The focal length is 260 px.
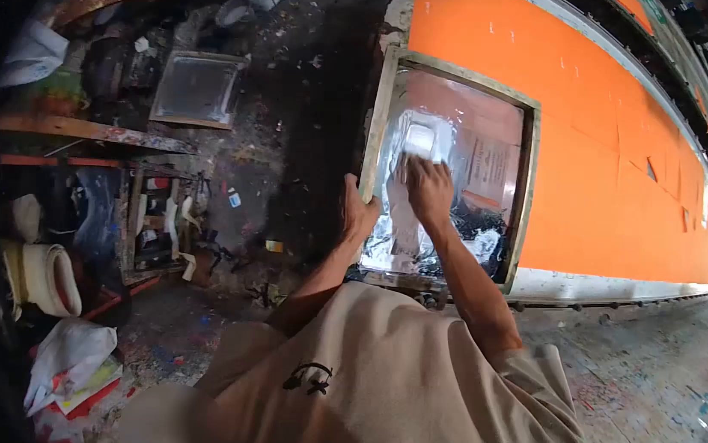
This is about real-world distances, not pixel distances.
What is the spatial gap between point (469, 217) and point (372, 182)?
10.71 inches

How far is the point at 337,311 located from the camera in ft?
1.155

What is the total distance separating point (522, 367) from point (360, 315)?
23.2 cm

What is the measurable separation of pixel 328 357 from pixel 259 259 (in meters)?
1.303

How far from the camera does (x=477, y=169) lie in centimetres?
60.9

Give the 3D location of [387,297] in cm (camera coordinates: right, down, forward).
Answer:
(5.6, 12.9, 43.6)

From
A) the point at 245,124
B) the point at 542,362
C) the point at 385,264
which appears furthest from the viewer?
the point at 245,124

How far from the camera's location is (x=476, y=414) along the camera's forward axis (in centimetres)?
17.5

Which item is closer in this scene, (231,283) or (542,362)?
(542,362)

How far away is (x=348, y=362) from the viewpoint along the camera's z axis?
242 millimetres

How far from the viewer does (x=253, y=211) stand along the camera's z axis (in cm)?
140.7

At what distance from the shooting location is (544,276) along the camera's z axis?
0.650m

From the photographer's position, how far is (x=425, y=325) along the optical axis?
1.104 ft

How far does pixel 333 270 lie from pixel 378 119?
326mm

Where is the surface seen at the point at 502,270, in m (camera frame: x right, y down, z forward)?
(0.413, 0.138, 0.643)

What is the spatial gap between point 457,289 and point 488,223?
0.293m

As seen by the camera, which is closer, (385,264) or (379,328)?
(379,328)

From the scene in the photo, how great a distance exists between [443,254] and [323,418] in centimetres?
37.2

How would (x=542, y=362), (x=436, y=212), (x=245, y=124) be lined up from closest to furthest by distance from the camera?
(x=542, y=362)
(x=436, y=212)
(x=245, y=124)

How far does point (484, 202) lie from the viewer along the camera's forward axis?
0.623 metres

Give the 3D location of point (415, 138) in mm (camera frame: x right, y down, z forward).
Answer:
(143, -195, 586)

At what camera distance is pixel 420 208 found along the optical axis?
50.7cm

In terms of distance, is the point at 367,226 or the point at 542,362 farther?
the point at 367,226
